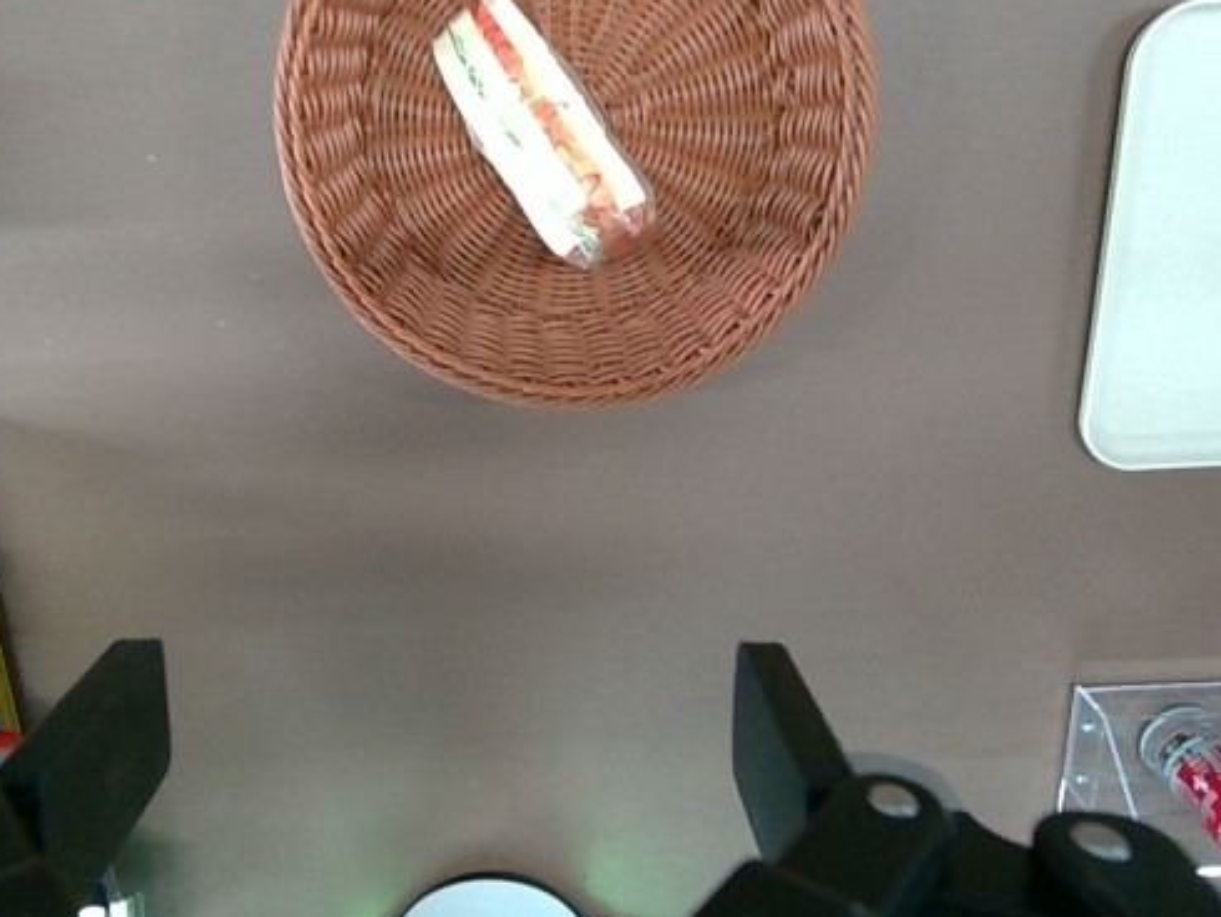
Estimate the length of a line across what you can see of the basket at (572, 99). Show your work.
Actual size ~ 29.2 cm
Opposite edges: (275, 99), (873, 99)
Size in pixels = 873 - 275 = 598 px
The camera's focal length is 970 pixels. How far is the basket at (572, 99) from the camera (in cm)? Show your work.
Distance = focal length * actual size / size in pixels = 970 * 29.2 / 598 = 47.4 cm
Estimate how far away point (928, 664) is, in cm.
62.8
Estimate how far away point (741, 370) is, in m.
0.566
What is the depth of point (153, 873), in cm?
68.7
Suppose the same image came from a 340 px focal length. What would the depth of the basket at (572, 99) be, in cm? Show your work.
Distance = focal length * actual size / size in pixels = 340 * 29.2 / 598 = 16.6 cm
